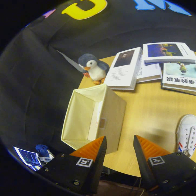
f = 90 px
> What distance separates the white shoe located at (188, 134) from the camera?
13.8 centimeters
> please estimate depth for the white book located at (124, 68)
38.1 centimeters
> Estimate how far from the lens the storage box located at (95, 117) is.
47.7 centimeters
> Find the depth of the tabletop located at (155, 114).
28.5 centimeters
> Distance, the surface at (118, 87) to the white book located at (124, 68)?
10.9 centimeters
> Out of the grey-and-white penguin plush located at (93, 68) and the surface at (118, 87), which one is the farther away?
the grey-and-white penguin plush located at (93, 68)
